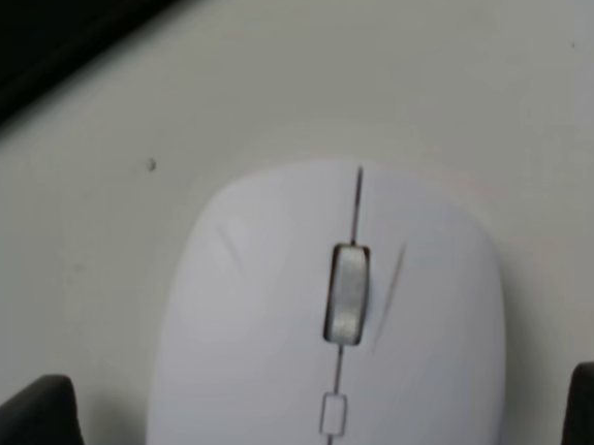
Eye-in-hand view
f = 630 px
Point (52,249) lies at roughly 15 centimetres from the camera.
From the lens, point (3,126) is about 15 centimetres away.
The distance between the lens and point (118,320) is 15 centimetres.
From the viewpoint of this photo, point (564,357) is 16 centimetres away.
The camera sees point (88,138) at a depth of 15 centimetres.
